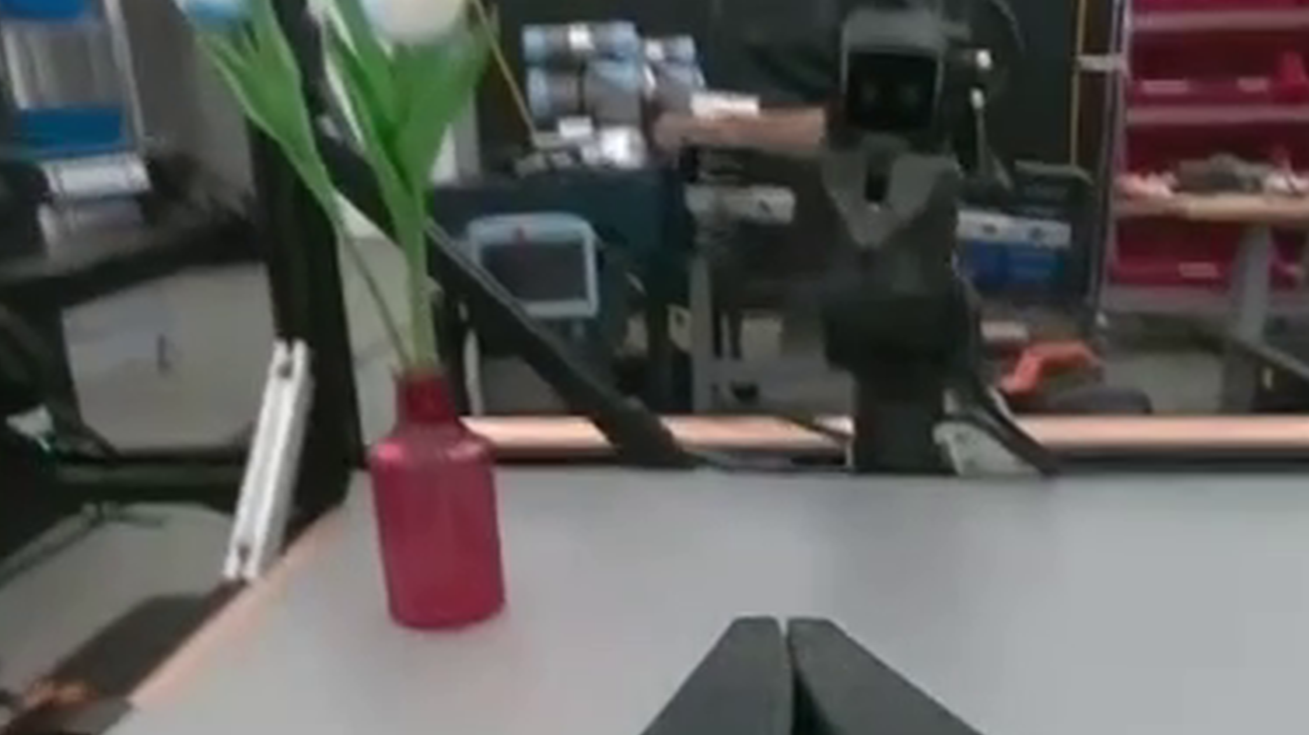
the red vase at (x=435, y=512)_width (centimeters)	5.6
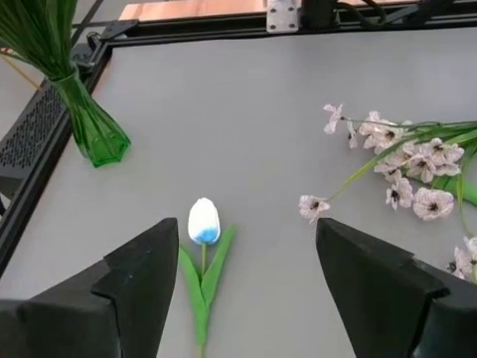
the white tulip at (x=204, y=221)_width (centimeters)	3.3
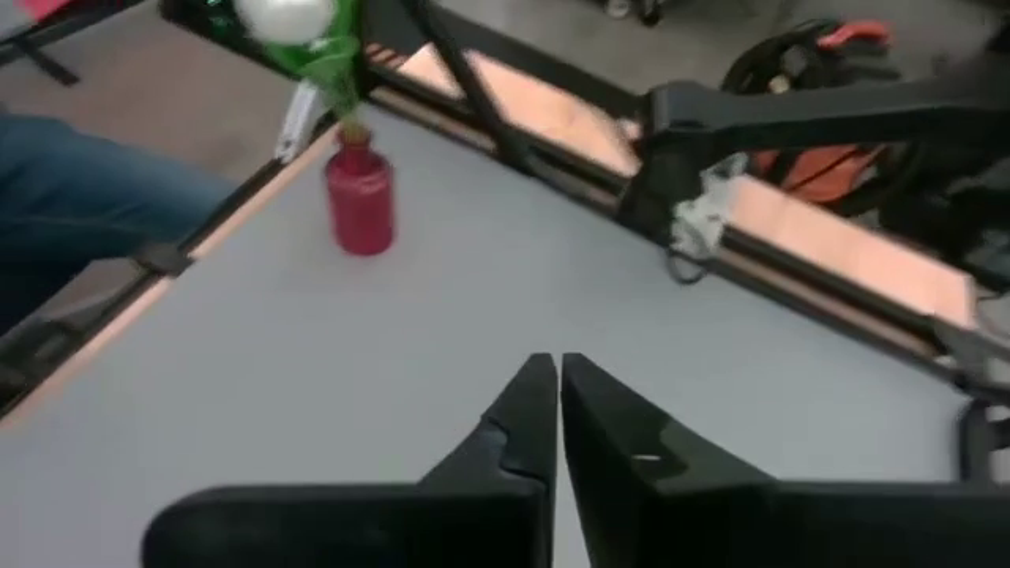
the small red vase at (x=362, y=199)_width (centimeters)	5.5
